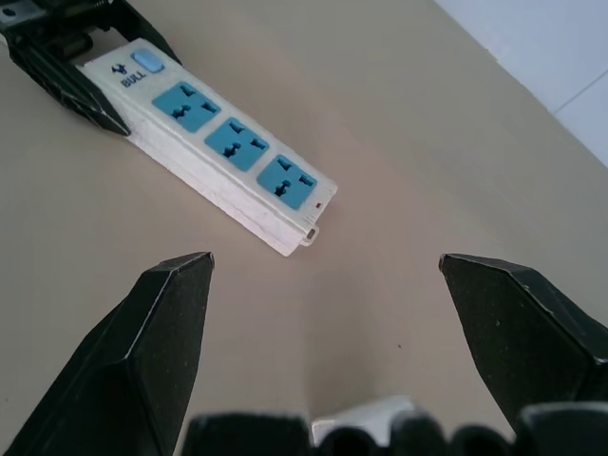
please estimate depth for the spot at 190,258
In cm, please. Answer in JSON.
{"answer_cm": 9.3}

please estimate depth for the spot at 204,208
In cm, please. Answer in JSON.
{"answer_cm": 26.3}

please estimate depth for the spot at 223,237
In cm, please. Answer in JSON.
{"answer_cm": 26.0}

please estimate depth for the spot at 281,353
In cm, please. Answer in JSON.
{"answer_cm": 23.9}

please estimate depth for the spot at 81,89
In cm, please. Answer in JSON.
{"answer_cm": 22.1}

